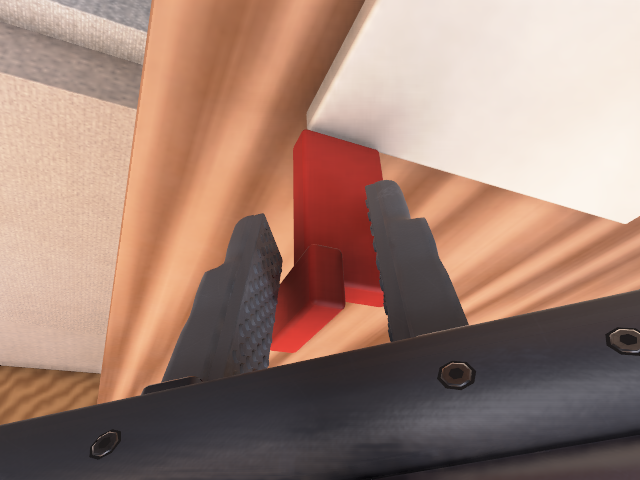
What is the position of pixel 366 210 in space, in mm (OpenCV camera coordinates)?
(17, -11, 173)

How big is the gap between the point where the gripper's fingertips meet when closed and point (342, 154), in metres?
0.041

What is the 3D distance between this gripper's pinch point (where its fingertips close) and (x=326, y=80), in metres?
0.059

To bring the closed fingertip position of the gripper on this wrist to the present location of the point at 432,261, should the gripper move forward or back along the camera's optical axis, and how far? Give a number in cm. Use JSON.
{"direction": "back", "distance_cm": 5.3}

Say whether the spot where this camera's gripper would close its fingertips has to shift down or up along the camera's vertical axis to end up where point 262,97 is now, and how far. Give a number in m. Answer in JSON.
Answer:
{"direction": "up", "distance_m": 0.052}

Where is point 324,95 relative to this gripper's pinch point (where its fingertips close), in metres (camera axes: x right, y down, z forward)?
(0.001, -0.049, 0.020)

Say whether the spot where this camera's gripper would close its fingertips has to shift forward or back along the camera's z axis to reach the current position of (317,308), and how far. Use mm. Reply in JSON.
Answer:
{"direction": "back", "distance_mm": 28}

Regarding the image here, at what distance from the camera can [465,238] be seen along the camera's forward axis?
0.931 ft

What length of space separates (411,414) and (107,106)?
1.608 feet

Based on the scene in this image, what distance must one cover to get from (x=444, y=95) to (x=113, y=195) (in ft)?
1.665

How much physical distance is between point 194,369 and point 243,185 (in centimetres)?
15.0

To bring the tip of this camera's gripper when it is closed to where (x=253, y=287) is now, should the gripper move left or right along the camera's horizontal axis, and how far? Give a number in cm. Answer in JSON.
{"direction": "left", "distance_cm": 1.8}

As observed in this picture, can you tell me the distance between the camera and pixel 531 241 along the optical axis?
289 millimetres

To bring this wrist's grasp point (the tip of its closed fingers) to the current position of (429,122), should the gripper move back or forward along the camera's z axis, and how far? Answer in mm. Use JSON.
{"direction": "forward", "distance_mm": 31}

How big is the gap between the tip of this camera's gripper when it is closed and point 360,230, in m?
0.018

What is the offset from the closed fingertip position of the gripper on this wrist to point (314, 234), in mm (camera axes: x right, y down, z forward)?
(-3, 3, 1)

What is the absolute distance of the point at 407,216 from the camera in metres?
0.126

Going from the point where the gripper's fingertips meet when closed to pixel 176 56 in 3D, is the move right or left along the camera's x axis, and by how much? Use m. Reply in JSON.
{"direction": "left", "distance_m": 0.053}

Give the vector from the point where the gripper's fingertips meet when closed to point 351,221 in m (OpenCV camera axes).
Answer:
(0.011, -0.001, 0.011)

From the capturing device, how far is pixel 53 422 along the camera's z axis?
74 millimetres
